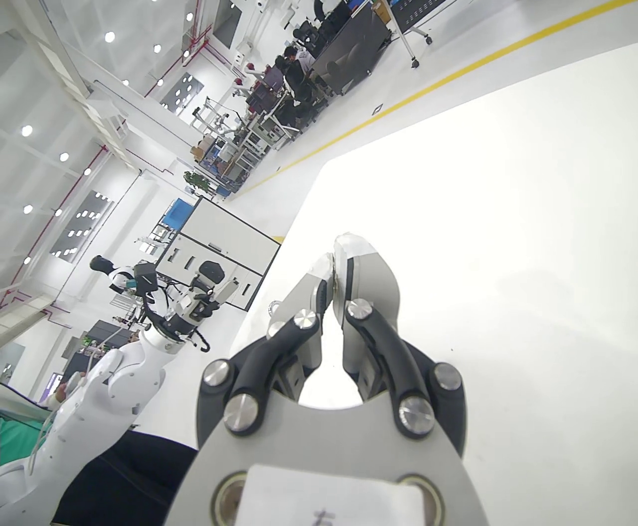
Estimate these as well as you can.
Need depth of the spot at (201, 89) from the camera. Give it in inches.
221.6 inches
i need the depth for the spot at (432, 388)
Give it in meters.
0.068 meters
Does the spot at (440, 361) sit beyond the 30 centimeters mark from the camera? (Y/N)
N
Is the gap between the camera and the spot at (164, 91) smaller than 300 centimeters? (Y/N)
N
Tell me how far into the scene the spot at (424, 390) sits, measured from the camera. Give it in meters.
0.066 meters
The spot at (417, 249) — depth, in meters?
0.299 meters
